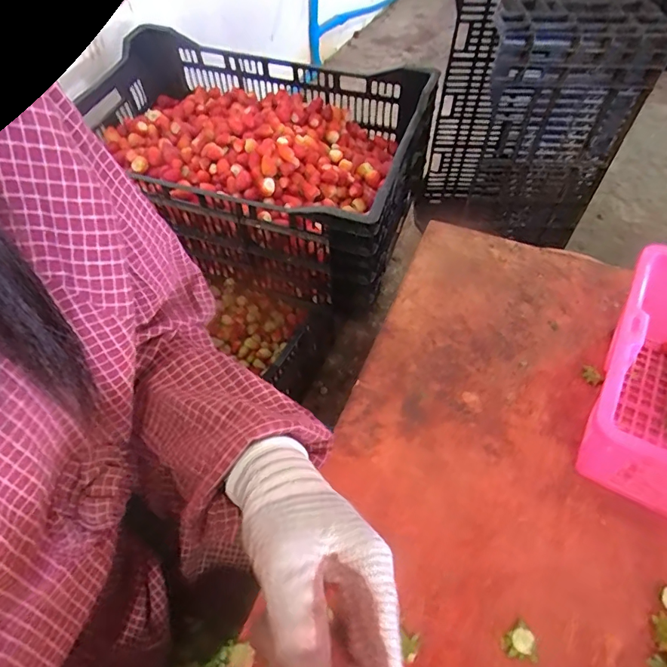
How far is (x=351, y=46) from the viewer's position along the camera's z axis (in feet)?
7.02

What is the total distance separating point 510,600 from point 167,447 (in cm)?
25.5

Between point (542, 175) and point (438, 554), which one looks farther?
point (542, 175)

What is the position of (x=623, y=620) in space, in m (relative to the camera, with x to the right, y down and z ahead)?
(0.194, 0.192, 0.313)

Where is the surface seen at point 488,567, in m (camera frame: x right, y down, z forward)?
(0.111, 0.167, 0.334)

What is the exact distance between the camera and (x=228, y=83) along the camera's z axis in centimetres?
95.0

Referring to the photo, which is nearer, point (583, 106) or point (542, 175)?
point (583, 106)

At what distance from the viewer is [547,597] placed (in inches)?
12.68

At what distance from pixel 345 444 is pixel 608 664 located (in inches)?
8.82

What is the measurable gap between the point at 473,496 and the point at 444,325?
0.17m

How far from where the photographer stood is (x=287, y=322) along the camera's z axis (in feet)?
3.22

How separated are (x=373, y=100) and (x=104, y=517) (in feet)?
2.73

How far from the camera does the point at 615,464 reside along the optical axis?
325mm

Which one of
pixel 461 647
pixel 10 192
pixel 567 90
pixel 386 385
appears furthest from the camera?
pixel 567 90

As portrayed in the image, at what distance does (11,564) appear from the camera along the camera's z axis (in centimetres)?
22.5

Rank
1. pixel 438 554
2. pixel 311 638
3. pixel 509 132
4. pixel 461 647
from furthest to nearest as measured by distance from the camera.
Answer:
1. pixel 509 132
2. pixel 438 554
3. pixel 461 647
4. pixel 311 638

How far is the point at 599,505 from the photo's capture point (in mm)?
360

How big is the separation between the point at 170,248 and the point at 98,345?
0.336 feet

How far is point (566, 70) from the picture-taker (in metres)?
0.65

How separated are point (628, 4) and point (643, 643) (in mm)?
826

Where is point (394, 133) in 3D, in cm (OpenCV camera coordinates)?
(11.7, -38.5, 90.4)

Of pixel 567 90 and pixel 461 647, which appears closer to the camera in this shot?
pixel 461 647

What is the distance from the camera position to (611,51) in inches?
24.52
